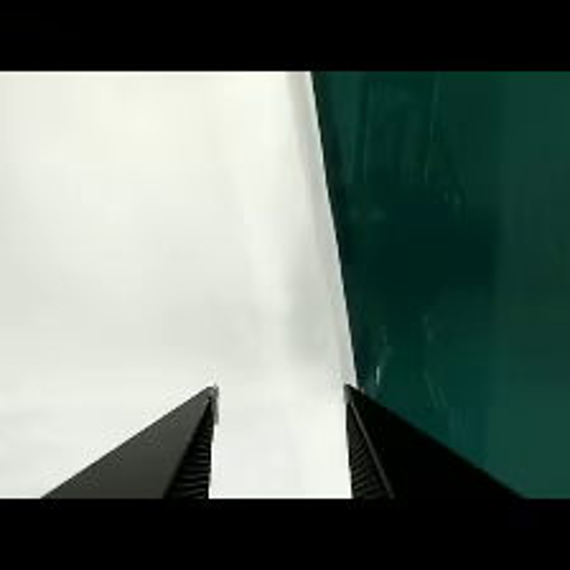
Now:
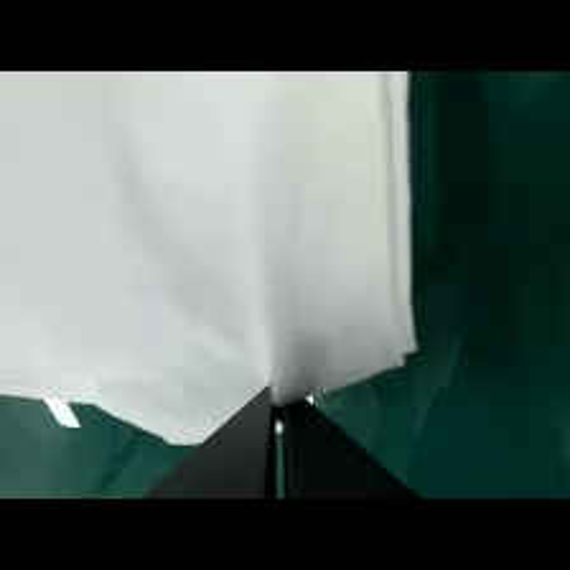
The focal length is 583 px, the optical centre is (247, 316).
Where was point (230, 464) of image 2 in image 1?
on the gripper
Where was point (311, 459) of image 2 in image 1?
on the gripper
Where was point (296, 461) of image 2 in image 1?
on the gripper
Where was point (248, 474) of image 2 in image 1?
on the gripper
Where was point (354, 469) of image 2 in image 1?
on the gripper
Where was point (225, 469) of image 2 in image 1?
on the gripper
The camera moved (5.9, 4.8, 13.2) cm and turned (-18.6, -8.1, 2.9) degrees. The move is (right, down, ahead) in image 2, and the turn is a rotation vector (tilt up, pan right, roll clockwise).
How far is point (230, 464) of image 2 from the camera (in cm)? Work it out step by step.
Match in image 1: it moves with the camera, so can't triangulate
Depth: about 11.7 cm
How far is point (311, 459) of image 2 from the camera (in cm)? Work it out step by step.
Match in image 1: it moves with the camera, so can't triangulate
Depth: about 12.3 cm
